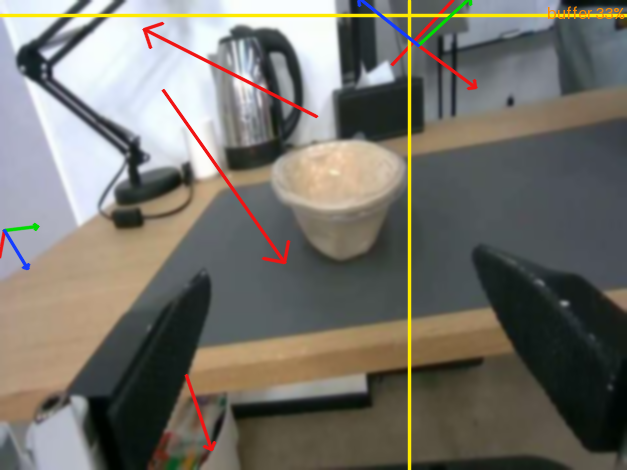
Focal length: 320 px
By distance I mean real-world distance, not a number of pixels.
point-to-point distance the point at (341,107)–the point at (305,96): 153 millimetres
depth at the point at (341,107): 719 millimetres
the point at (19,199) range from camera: 785 millimetres
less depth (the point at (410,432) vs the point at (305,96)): the point at (305,96)
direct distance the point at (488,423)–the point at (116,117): 1390 millimetres
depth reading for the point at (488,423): 1112 millimetres
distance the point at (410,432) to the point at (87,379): 1223 millimetres
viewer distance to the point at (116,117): 856 millimetres
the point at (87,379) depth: 67 millimetres
